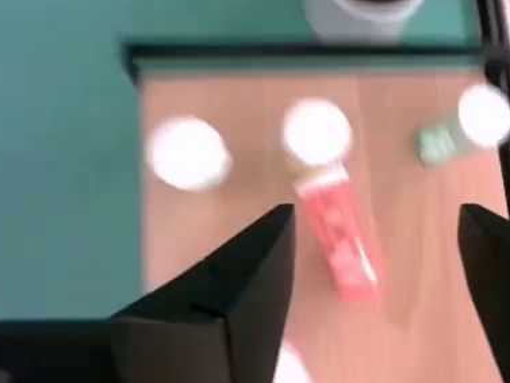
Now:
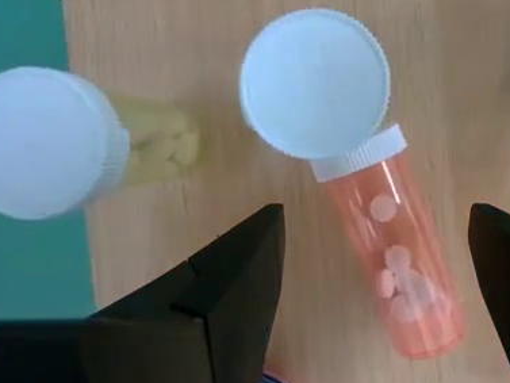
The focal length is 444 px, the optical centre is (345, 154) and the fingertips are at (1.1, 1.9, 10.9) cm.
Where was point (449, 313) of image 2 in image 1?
[375, 275]
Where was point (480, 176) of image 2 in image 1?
[388, 199]
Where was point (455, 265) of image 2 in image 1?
[375, 252]
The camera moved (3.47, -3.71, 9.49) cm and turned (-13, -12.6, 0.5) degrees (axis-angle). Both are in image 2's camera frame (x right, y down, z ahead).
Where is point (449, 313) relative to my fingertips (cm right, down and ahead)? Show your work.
Same point in image 1: (375, 275)
Lens distortion: small
Without the rotation = (375, 275) rotated by (13, 12.6, -0.5) degrees = (474, 173)
Disparity in y = 173 − 313 = -140 px
Pixels from centre = 173 − 154 = 19 px
Depth = (focal length × move down − pixels from centre × move ahead) ÷ disparity = (444 × (-3.71) − 19 × 9.49) ÷ (-140) = (-1647.24 − 180.31) ÷ (-140) = -1827.55 ÷ (-140) = 13.1 cm
Right of the camera = (x − centre x) × depth ÷ focal length = (449 − 345) × 13.1 ÷ 444 = 3.1 cm
Down from the camera = (y − centre y) × depth ÷ focal length = (313 − 154) × 13.1 ÷ 444 = 4.7 cm
From the fingertips = (right, down, depth) − fingertips = (3.1, 4.7, 13.1) − (1.1, 1.9, 10.9) = (2.0, 2.8, 2.2) cm
Would closing now pinch that exact spot? no
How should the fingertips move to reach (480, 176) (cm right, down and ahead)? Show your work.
Same point in image 1: (388, 199)
Lens distortion: small
Without the rotation = (388, 199) rotated by (13, 12.6, -0.5) degrees = (491, 96)
Disparity in y = 96 − 176 = -80 px
Pixels from centre = 96 − 154 = -58 px
Depth = (focal length × move down − pixels from centre × move ahead) ÷ disparity = (444 × (-3.71) − (-58) × 9.49) ÷ (-80) = (-1647.24 − (-550.42)) ÷ (-80) = -1096.82 ÷ (-80) = 13.7 cm
Right of the camera = (x − centre x) × depth ÷ focal length = (480 − 345) × 13.7 ÷ 444 = 4.2 cm
Down from the camera = (y − centre y) × depth ÷ focal length = (176 − 154) × 13.7 ÷ 444 = 0.7 cm
From the fingertips = (right, down, depth) − fingertips = (4.2, 0.7, 13.7) − (1.1, 1.9, 10.9) = (3.1, -1.2, 2.8) cm
Would closing now pinch that exact spot? no
